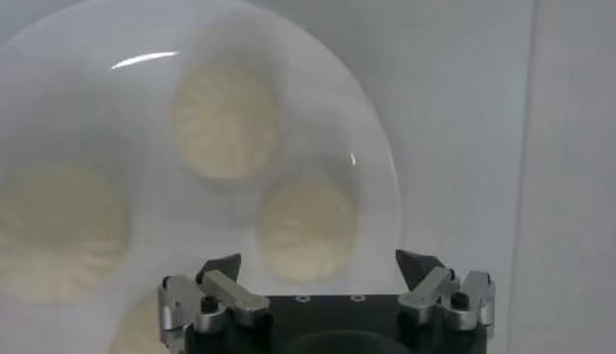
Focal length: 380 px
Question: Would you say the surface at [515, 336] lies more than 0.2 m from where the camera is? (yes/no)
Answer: Yes

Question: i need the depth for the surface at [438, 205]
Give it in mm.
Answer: 364 mm.

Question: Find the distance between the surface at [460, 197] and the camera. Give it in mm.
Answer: Roughly 375 mm.

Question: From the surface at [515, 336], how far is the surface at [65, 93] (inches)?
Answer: The distance is about 18.4 in.

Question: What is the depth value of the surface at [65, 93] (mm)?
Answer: I'd estimate 230 mm.

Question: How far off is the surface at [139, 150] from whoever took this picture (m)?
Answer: Around 0.255 m.

